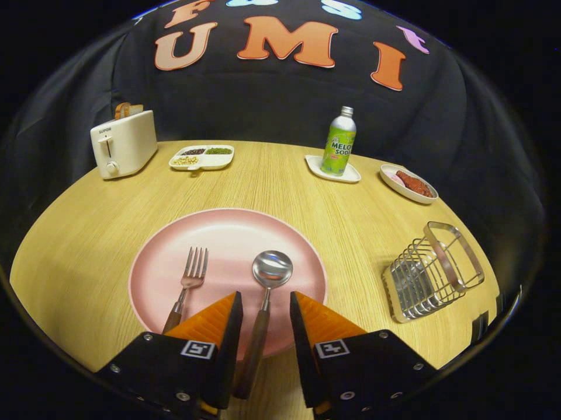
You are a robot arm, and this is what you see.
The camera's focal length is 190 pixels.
Q: Between the oval dish at <408, 184> and the fork at <189, 281>, what's closest to the camera?
A: the fork
Q: In this picture, how far from the camera is the spoon at <267, 286>, in inches?
A: 7.1 inches
Q: Kindly provide the distance between the cream toaster at <123, 144> and the fork at <189, 281>. Measure in inches.
A: 14.7 inches
Q: Between the green soda bottle at <339, 143> and the pink plate at <232, 233>, what's closest to the camera?
A: the pink plate
Q: Which is at a greater distance from the camera, the surface at <321, 136> or the cream toaster at <123, 144>?
A: the surface at <321, 136>
Q: Who's farther from the camera here, the surface at <199, 139> or the surface at <140, 300>?
A: the surface at <199, 139>
